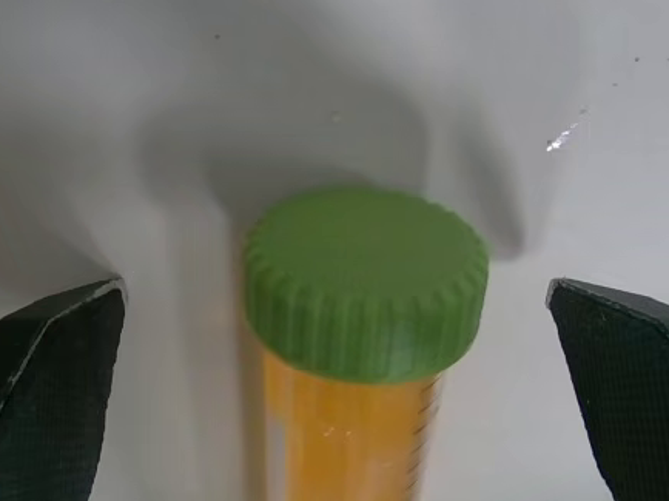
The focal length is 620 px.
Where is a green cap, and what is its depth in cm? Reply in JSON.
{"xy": [366, 278], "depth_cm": 7.9}
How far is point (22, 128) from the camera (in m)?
0.088
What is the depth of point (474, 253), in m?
0.083
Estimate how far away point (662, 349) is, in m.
0.071
